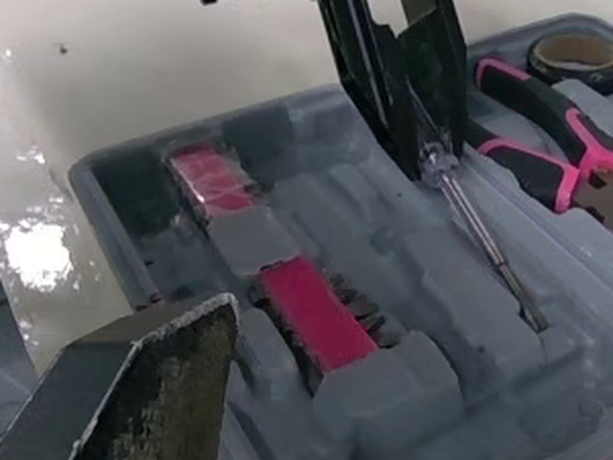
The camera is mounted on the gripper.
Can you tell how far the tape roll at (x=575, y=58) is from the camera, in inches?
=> Close to 13.3 inches.
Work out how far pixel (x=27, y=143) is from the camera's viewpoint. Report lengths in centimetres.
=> Looks like 37.2 centimetres.
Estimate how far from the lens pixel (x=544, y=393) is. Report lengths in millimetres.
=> I'd say 219 millimetres.
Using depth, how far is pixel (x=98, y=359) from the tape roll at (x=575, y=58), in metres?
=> Approximately 0.309 metres.
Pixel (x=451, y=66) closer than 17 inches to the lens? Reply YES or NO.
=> YES
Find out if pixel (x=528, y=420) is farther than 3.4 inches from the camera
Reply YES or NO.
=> YES
